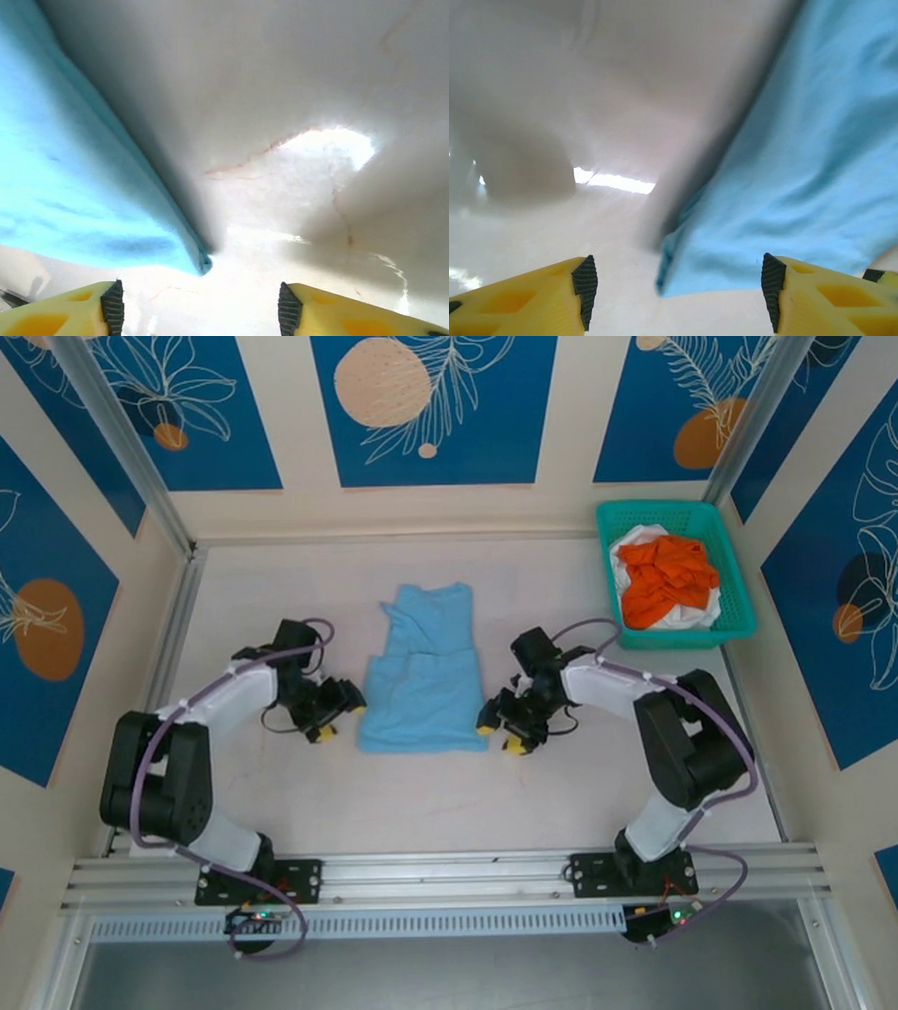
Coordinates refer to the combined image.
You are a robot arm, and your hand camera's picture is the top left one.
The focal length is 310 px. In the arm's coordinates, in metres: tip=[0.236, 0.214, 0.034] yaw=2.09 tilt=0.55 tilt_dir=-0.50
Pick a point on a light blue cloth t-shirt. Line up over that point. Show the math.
Light blue cloth t-shirt: at (43, 157)
Where the gripper would land: (233, 241)
Offset right in the picture: about -0.071 m
Offset up in the picture: about 0.021 m
Picture right, in the arm's axes = (cos(yaw), sin(yaw)) = (cos(2.09), sin(2.09)) = (-0.496, 0.868)
Picture up, in the arm's axes = (-sin(yaw), cos(yaw)) = (-0.868, -0.496)
Move = offset right * picture right + offset up * picture up = -0.071 * (-0.496, 0.868) + 0.021 * (-0.868, -0.496) = (0.017, -0.072) m
Goal = tip + move = (0.236, 0.214) + (0.017, -0.072) = (0.253, 0.142) m
Length of the move = sqrt(0.017^2 + (-0.072)^2) = 0.074 m
Already lined up (within 0.02 m)? 0.074 >= 0.02, so no
